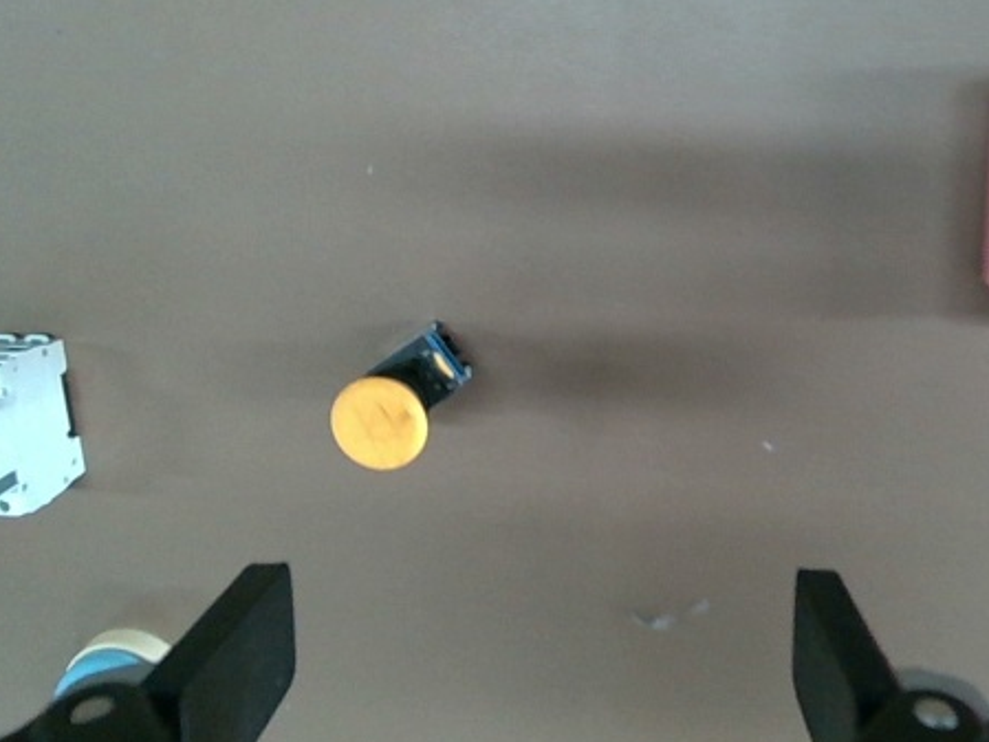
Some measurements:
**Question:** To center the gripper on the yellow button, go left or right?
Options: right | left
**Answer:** left

